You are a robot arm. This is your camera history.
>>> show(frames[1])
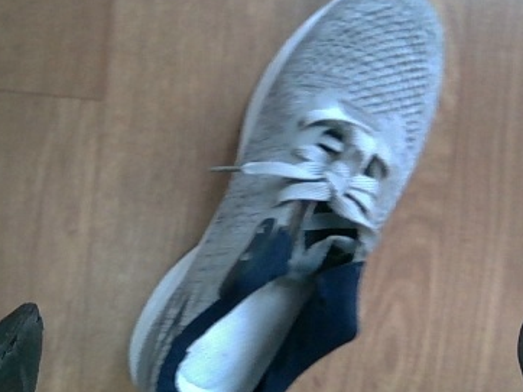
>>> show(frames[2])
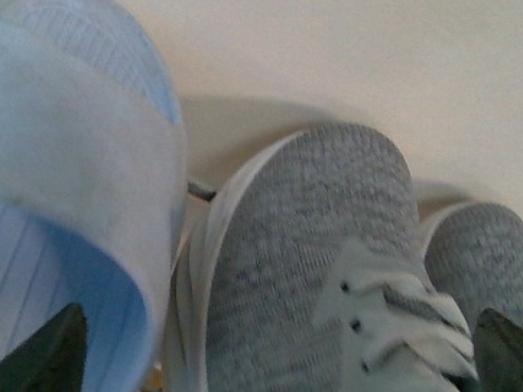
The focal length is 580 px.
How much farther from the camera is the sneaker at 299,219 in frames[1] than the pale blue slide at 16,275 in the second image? 94mm.
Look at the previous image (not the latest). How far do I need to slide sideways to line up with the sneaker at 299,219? 20mm right.
